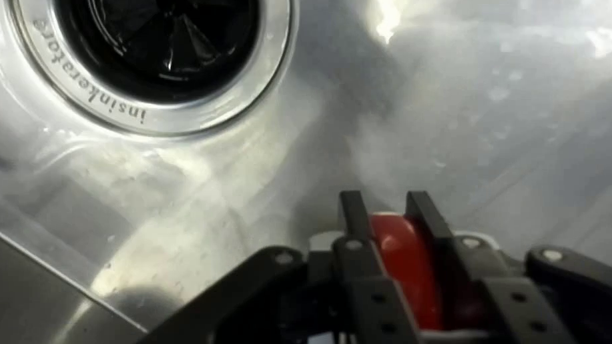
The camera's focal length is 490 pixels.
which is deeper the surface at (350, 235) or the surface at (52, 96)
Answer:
surface at (52, 96)
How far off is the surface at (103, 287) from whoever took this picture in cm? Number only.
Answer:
26.6
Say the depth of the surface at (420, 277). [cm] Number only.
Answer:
13.8
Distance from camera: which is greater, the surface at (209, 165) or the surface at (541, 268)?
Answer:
surface at (209, 165)
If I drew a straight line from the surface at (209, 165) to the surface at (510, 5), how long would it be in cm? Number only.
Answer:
15.3
